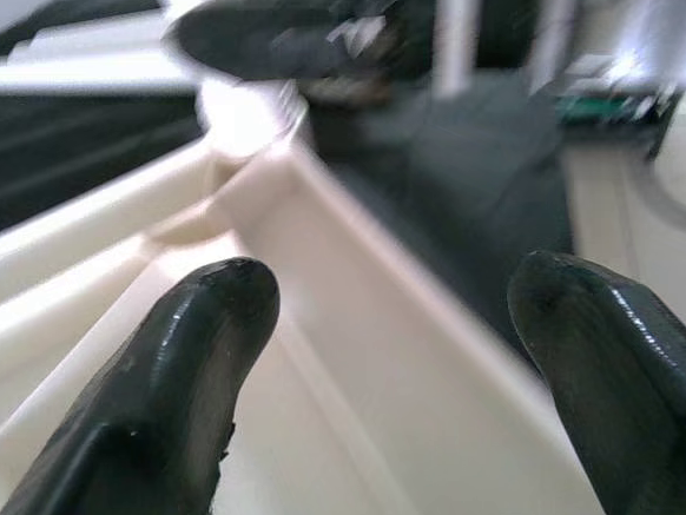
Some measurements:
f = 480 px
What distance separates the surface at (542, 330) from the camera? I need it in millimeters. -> Approximately 89 mm
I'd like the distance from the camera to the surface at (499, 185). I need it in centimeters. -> Approximately 31.7 cm
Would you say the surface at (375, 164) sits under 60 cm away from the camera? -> Yep
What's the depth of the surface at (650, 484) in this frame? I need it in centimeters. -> Approximately 6.2 cm
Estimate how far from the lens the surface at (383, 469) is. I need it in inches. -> Approximately 7.1 in
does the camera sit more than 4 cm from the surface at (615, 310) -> Yep
